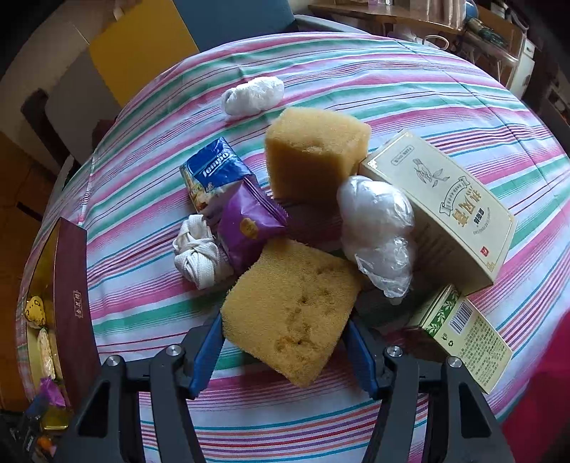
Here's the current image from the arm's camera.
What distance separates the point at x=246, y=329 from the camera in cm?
10 centimetres
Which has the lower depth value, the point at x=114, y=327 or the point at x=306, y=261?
The point at x=306, y=261
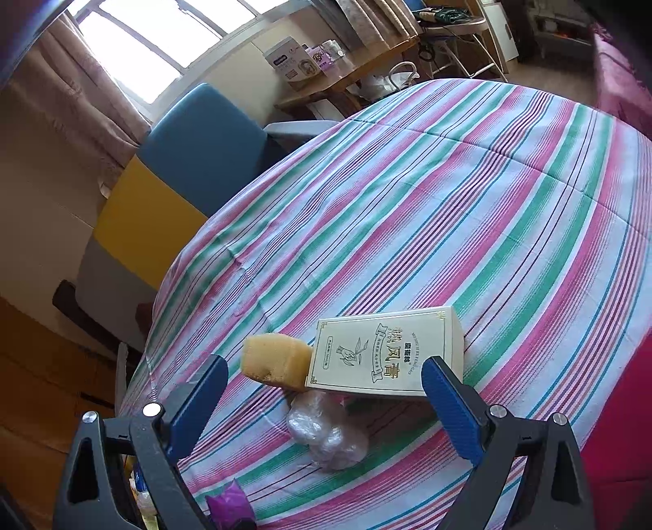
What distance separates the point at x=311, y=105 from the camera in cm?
100 centimetres
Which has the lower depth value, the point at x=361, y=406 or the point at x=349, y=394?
The point at x=349, y=394
